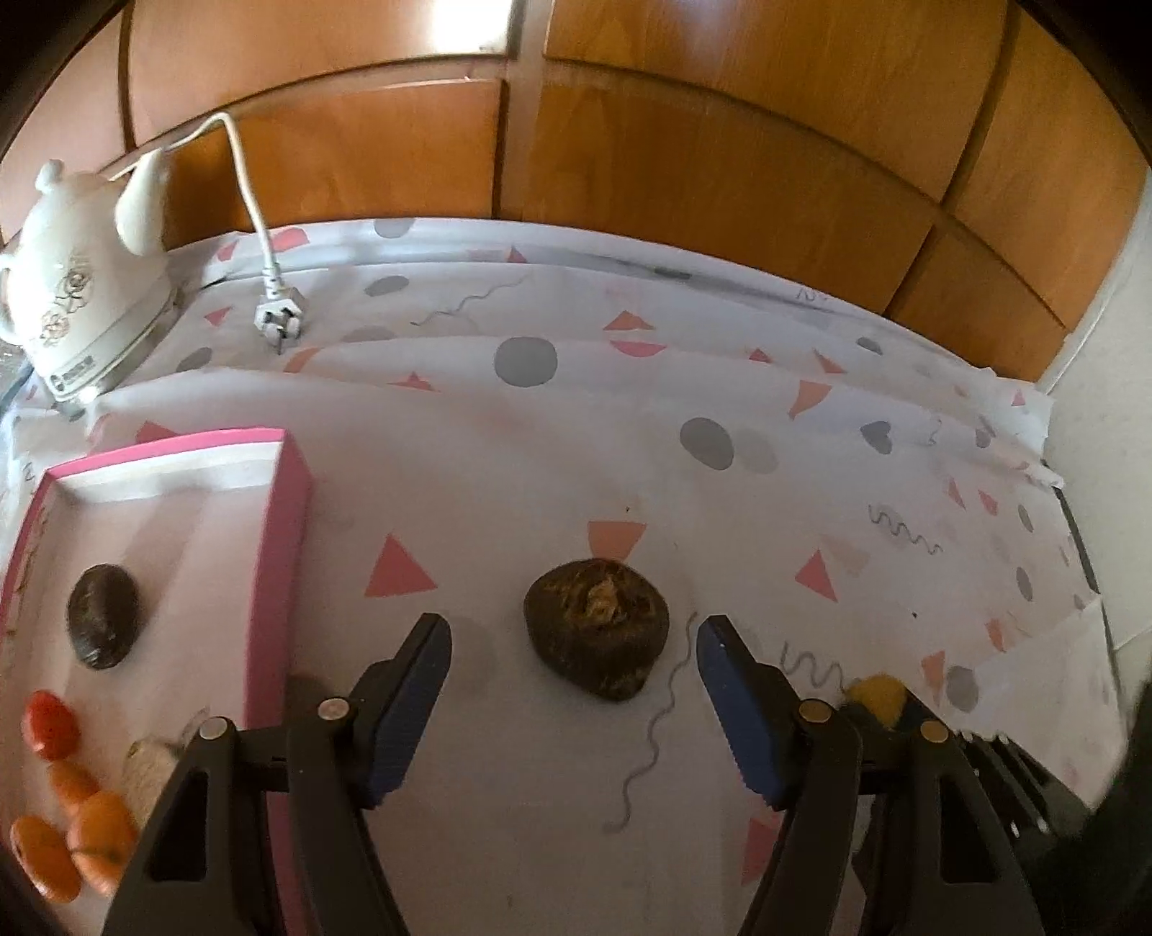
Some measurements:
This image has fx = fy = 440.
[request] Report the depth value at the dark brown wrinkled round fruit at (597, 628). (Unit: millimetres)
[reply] 130 millimetres or so.
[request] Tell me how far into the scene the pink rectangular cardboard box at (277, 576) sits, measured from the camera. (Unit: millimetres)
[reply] The camera is 121 millimetres from the pink rectangular cardboard box at (277, 576).
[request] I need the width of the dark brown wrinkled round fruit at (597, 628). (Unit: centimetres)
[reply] That'd be about 4.7 centimetres.
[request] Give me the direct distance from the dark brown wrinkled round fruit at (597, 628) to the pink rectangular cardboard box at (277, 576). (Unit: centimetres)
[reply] Approximately 10.6 centimetres.
